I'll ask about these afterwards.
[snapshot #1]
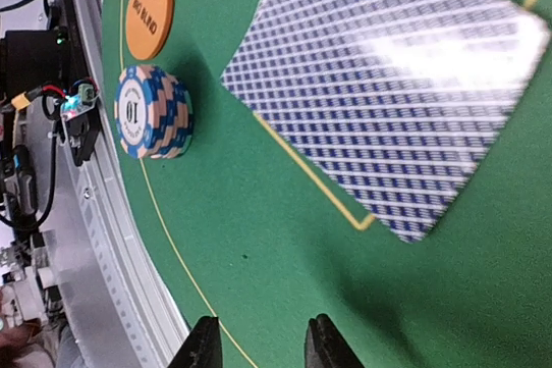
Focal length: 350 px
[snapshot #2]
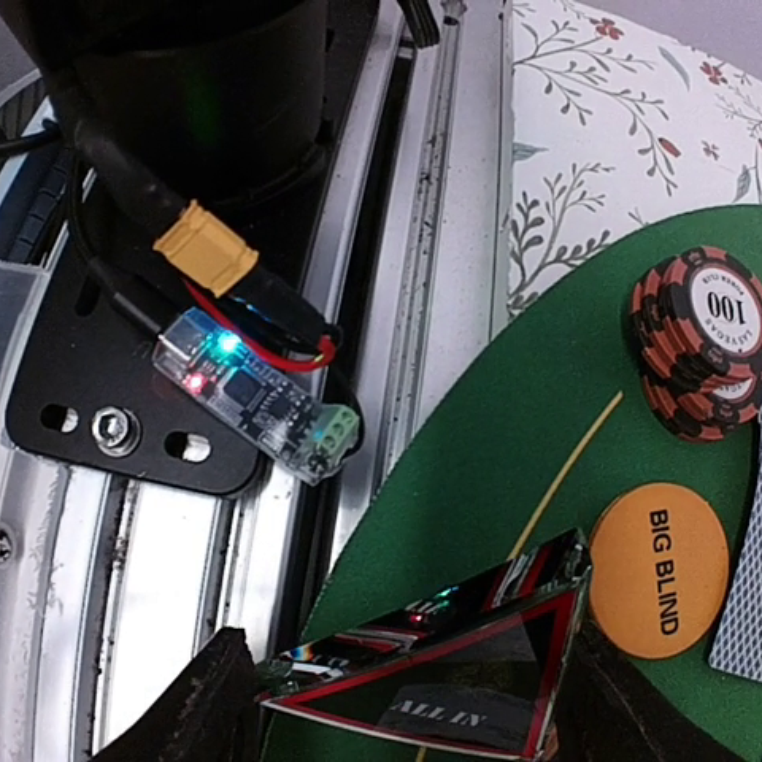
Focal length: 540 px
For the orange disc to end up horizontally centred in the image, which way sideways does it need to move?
left
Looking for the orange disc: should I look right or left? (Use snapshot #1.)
left
